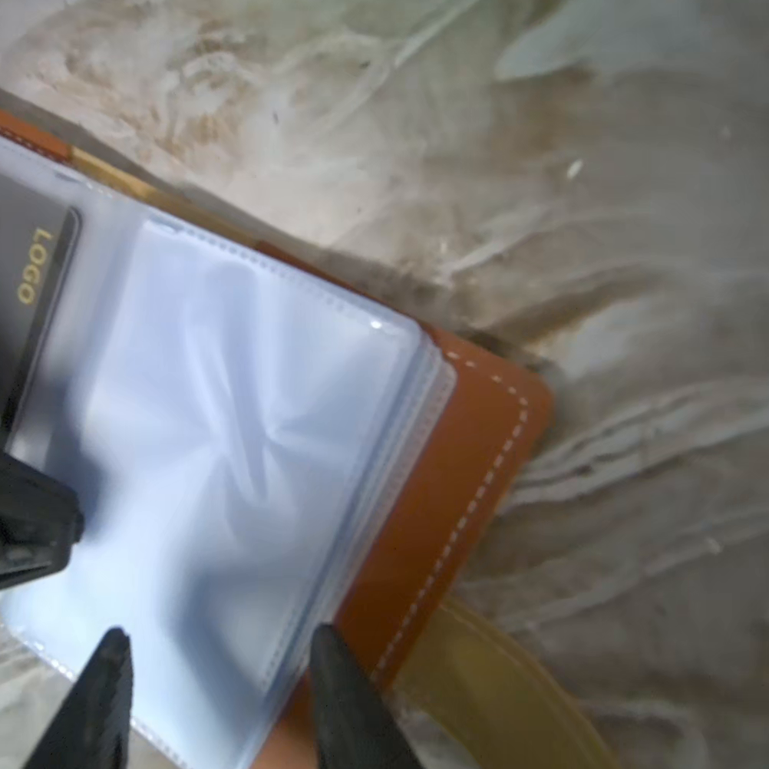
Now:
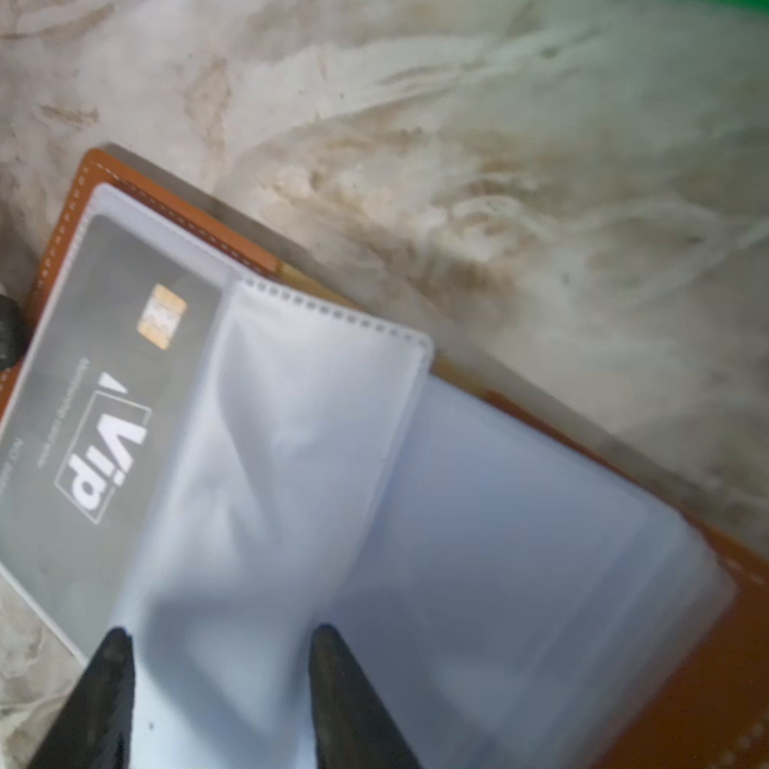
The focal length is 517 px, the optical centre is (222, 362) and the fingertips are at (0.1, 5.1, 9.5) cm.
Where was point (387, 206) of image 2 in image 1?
[132, 77]
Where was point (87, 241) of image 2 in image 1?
out of view
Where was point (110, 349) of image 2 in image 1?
out of view
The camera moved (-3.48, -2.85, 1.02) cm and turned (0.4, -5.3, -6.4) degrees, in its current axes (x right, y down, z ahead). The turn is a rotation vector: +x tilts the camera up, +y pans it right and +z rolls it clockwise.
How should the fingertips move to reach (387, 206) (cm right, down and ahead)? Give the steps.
In image 1: (132, 77)
Lens distortion: small
With the camera's turn undone = (132, 77) rotated by (-0.4, 5.3, 6.4) degrees = (212, 79)
Shift in x = 212 − 387 = -175 px
Pixels from centre = 212 − 222 = -10 px
Depth = (focal length × move right − pixels from centre × move ahead) / shift = (517 × (-3.48) − (-10) × 1.02) / (-175) = (-1799.16 − (-10.2)) / (-175) = -1788.96 / (-175) = 10.2 cm
Right of the camera ≈ 3.3 cm
Down from the camera ≈ -2.9 cm
Offset = (right, down, depth) − fingertips = (3.3, -2.9, 10.2) − (0.1, 5.1, 9.5) = (3.2, -8.0, 0.7) cm
If I closed now, would that point be between the fingertips? no
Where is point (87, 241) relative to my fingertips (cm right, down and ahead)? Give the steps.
In image 1: out of view, so can't triangulate
Depth by eye ≈ 12.0 cm
Right of the camera ≈ -3.1 cm
Down from the camera ≈ -2.6 cm
Offset = (right, down, depth) − fingertips = (-3.1, -2.6, 12.0) − (0.1, 5.1, 9.5) = (-3.2, -7.7, 2.5) cm
If I closed now, would that point be between the fingertips? no
